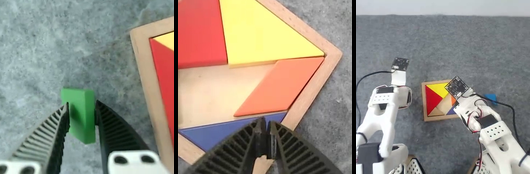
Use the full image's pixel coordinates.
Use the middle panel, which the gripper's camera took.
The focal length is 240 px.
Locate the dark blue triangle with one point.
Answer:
(210,135)

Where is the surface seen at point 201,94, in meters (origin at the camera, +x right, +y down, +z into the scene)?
(-0.041, 0.005, 0.163)

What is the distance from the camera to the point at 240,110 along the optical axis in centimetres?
15.9

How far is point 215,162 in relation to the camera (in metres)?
0.10

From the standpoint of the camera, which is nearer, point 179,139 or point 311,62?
point 179,139

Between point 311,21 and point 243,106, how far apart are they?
0.284 feet

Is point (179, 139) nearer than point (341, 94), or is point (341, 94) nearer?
point (179, 139)

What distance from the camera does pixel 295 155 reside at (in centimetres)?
10.3

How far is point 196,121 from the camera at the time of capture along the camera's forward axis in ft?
0.52

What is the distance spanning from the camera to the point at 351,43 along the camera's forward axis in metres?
0.19

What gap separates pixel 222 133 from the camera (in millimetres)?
155

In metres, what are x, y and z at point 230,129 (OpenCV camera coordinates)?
(-0.022, 0.027, 0.156)

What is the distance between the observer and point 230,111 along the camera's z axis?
0.535 ft

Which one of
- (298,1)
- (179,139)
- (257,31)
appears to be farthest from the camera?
(298,1)

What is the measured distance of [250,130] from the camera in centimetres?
12.2

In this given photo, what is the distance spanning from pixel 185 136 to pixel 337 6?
15.1 cm

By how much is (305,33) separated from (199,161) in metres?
0.12

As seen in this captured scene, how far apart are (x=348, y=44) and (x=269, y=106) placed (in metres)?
0.09
